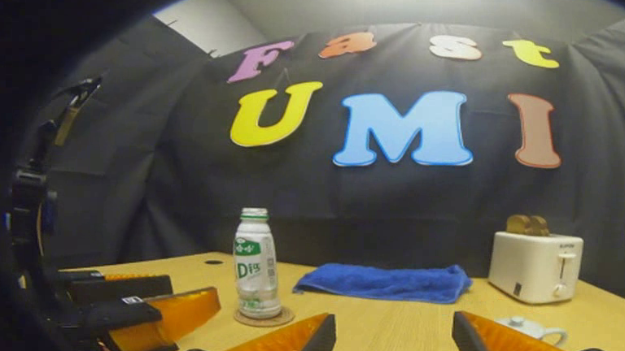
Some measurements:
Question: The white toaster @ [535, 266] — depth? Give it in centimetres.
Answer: Around 27.8cm.

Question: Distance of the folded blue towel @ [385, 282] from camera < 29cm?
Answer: No.

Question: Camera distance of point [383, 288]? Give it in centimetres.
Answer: Around 43.3cm.

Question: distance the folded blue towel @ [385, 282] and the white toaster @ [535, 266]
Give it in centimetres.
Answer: Around 31.8cm.

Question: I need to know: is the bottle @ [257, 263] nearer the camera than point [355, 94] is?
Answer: Yes.

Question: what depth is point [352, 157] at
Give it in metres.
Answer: Around 0.708m.

